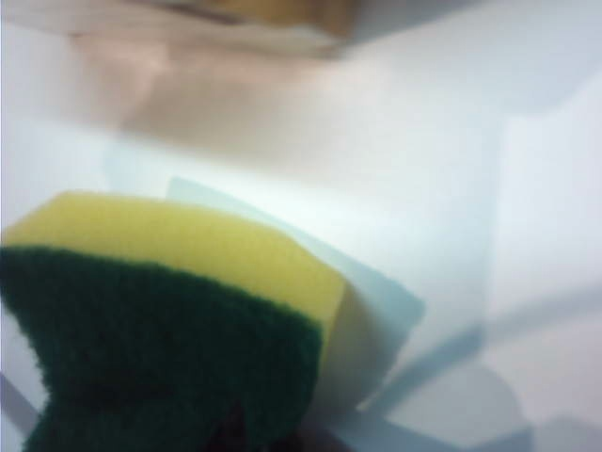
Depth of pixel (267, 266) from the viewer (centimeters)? About 8.4 centimeters.
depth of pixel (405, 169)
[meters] Around 0.073 meters.
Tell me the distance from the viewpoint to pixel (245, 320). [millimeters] 81 millimeters or so.
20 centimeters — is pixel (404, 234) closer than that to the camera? Yes.
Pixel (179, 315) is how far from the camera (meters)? The depth is 0.083 meters.
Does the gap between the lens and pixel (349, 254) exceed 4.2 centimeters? Yes.
